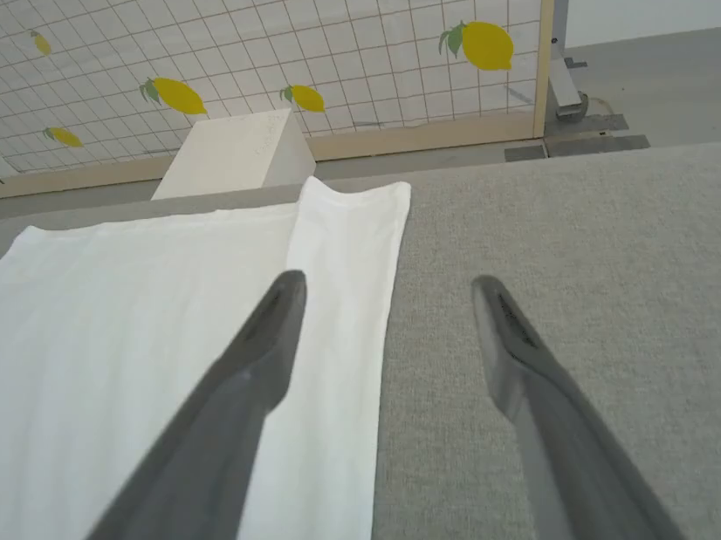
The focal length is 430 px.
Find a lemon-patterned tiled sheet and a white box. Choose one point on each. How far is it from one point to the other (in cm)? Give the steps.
Lemon-patterned tiled sheet: at (82, 38), depth ≈ 76.2 cm
White box: at (245, 152), depth ≈ 77.8 cm
Offset in the image plane ≈ 36.3 cm
Depth offset = 77.8 - 76.2 = 1.6 cm
Straight-line distance = √(offset in the image plane² + depth offset²) = √(36.3² + 1.6²) = 36.3 cm
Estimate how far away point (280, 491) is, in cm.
19.1
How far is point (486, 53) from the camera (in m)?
0.702
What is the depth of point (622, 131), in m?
0.775
